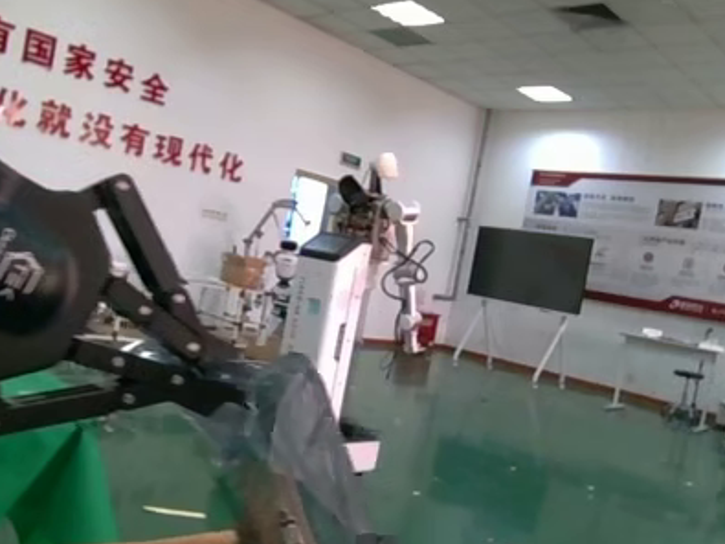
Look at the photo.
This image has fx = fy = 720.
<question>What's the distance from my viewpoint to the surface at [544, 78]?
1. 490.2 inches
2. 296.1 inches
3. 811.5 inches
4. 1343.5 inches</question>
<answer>2</answer>
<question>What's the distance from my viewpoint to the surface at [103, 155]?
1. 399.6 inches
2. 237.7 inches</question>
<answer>2</answer>
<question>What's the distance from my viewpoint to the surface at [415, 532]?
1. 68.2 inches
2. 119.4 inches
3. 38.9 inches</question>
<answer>2</answer>
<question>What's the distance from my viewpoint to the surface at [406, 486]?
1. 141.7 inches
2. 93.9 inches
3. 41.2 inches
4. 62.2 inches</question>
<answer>1</answer>
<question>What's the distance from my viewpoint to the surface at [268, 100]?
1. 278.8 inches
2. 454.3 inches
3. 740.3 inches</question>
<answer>1</answer>
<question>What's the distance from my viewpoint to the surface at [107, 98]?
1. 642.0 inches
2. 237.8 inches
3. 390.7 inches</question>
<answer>2</answer>
